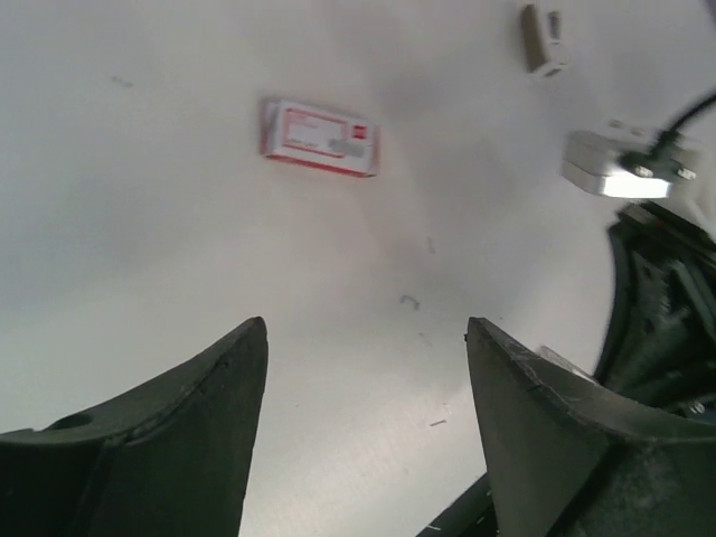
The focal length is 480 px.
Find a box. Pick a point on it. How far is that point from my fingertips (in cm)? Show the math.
Where the fingertips would meet: at (367, 328), depth ≈ 14.9 cm
Box: at (322, 139), depth ≈ 32.5 cm
Ahead = object depth - fingertip depth = 32.5 - 14.9 = 17.6 cm
Right of the fingertips ≈ -3.3 cm
Down from the fingertips ≈ -10.7 cm
Straight-line distance = √(ahead² + right² + down²) = √(17.6² + (-3.3)² + (-10.7)²) = 20.9 cm
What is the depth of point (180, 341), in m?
0.286
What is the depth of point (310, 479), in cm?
30.5
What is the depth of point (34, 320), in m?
0.257
